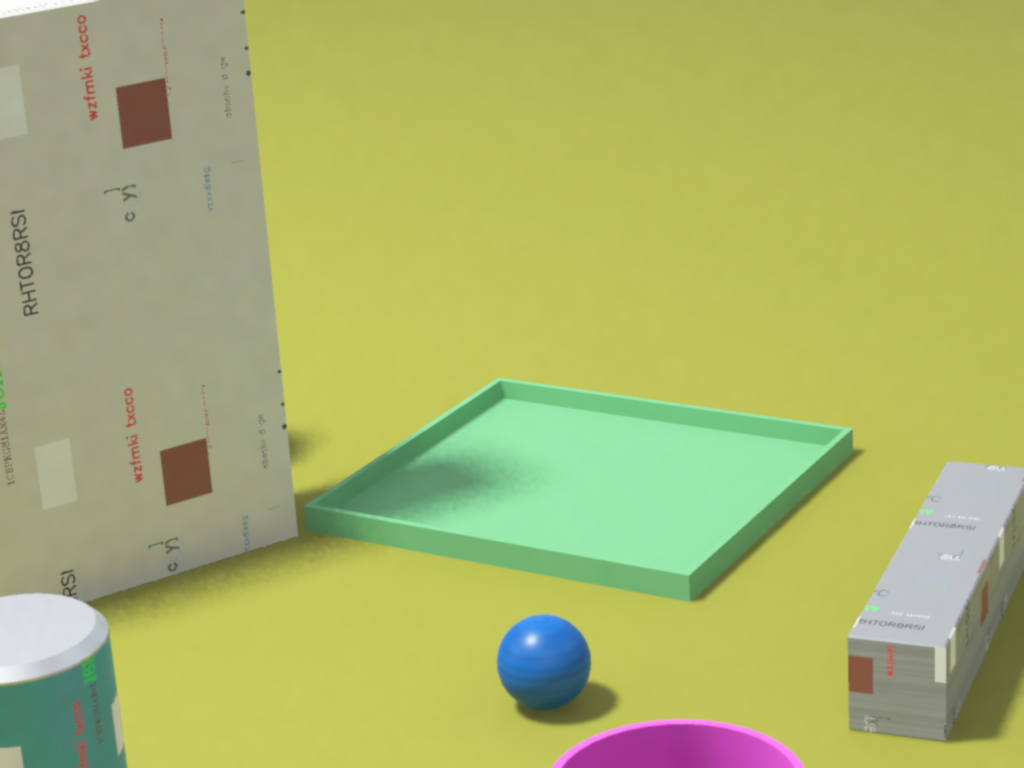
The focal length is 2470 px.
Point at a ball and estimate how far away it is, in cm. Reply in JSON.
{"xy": [544, 662], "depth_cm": 101.7}
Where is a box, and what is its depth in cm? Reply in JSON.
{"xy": [938, 604], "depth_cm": 101.3}
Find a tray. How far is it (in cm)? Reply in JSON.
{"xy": [585, 486], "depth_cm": 125.4}
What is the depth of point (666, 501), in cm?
123.0
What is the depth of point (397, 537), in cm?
120.2
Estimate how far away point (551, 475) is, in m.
1.270
